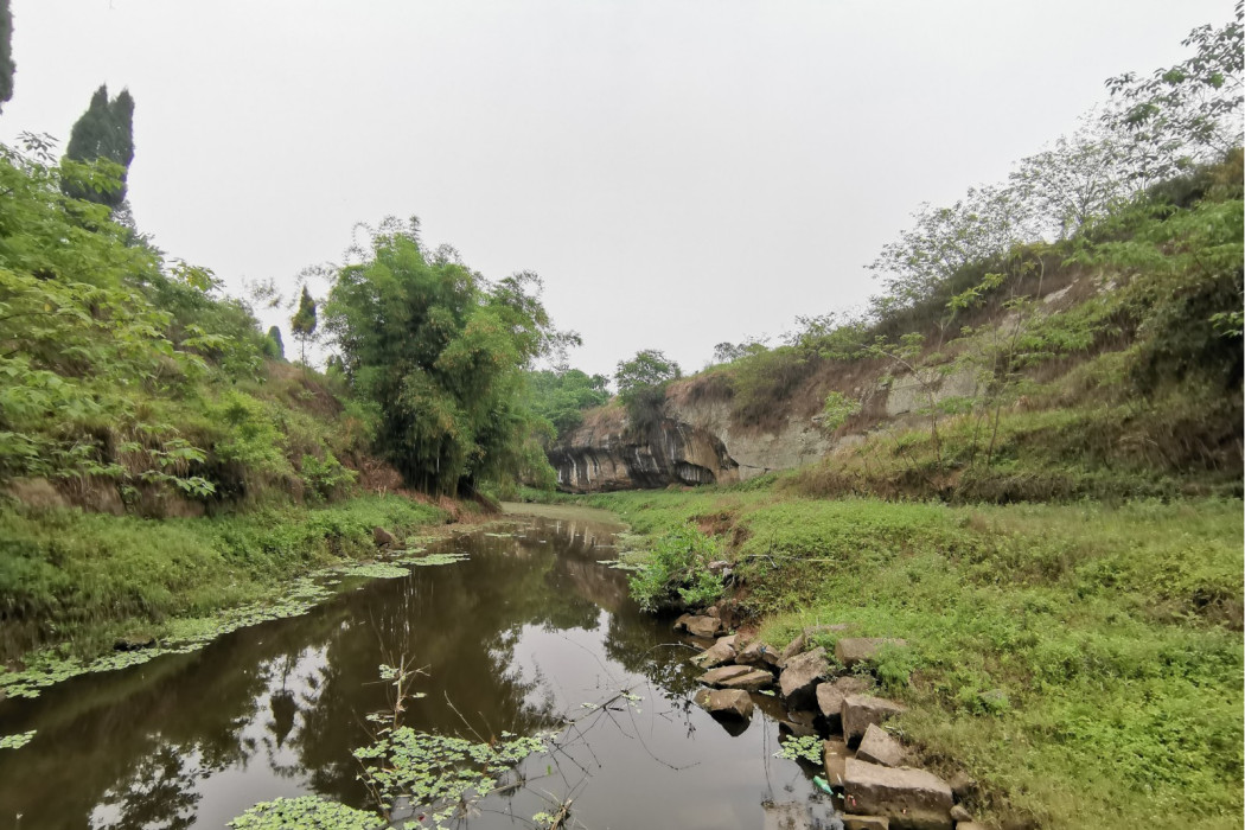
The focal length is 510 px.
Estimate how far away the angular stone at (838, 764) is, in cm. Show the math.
Edges: (838, 740), (838, 789)
Physical size ≈ 36.8 cm
Apparent size = 789 - 740 = 49 px
Depth = focal length * physical size / apparent size = 510 * 36.8 / 49 = 383.0 cm
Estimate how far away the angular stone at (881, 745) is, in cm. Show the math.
Edges: (862, 739), (906, 758)
Physical size ≈ 33.6 cm
Apparent size = sqrt((906 - 862)^2 + (758 - 739)^2) = 48 px
Depth = focal length * physical size / apparent size = 510 * 33.6 / 48 = 357.0 cm
